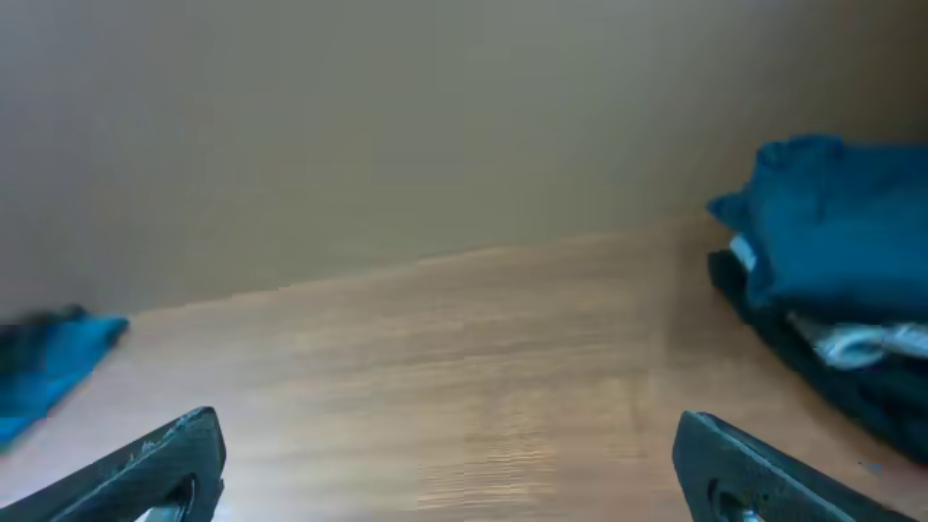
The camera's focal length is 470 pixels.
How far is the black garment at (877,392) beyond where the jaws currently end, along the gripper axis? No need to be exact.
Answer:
About 141 mm.
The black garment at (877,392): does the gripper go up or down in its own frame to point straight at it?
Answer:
Down.
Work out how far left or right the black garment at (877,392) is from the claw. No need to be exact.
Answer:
Right 239 mm.
